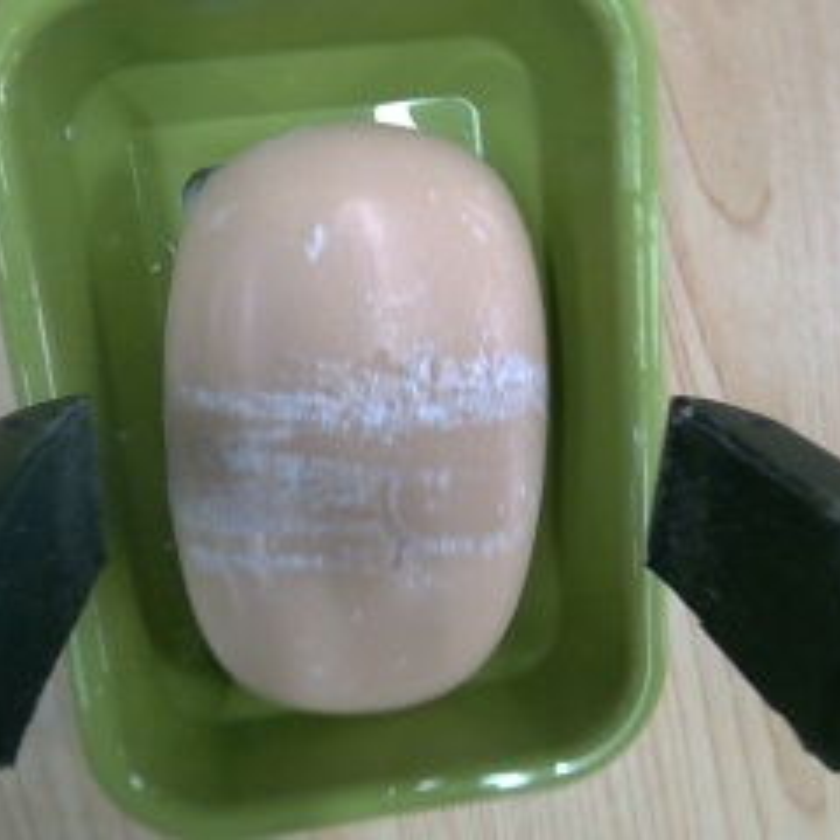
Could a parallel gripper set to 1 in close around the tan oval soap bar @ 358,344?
No

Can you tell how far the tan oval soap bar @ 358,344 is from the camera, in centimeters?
8.9 cm

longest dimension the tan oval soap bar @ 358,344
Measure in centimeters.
7.7 cm

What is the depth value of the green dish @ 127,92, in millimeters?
114 mm

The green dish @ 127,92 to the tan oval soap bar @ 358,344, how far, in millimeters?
59 mm

